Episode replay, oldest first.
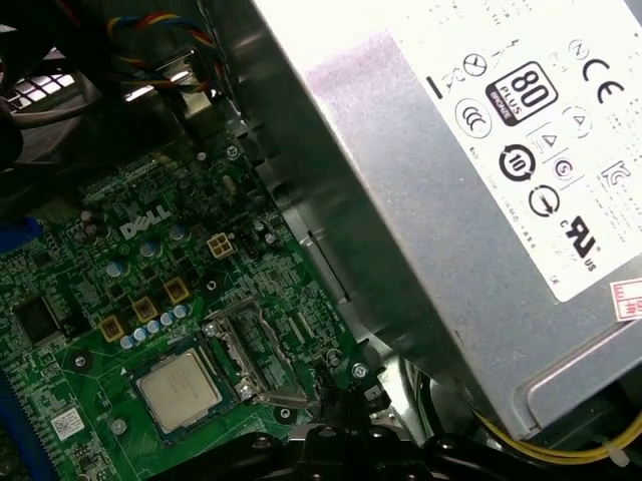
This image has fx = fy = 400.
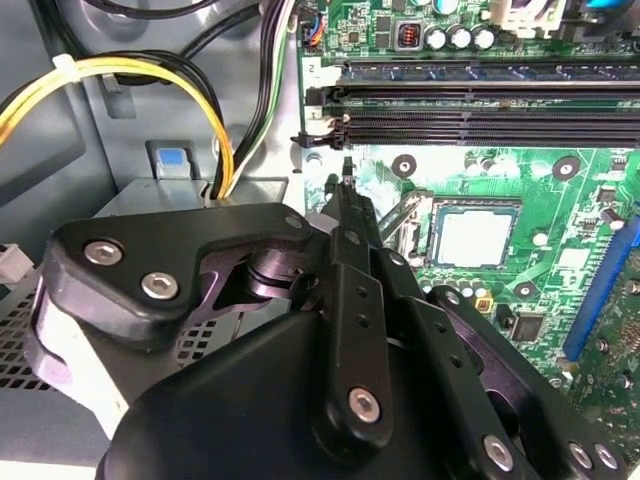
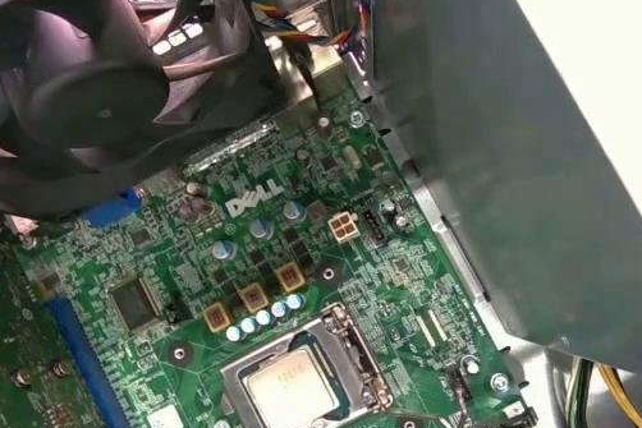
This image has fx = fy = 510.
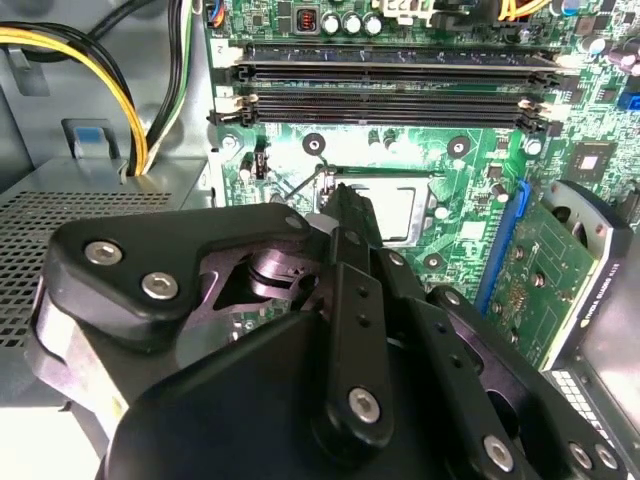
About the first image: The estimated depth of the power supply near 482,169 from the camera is 2.8 in.
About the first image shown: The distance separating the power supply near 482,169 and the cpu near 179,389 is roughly 7.0 in.
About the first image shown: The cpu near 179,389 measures 1.2 in across.
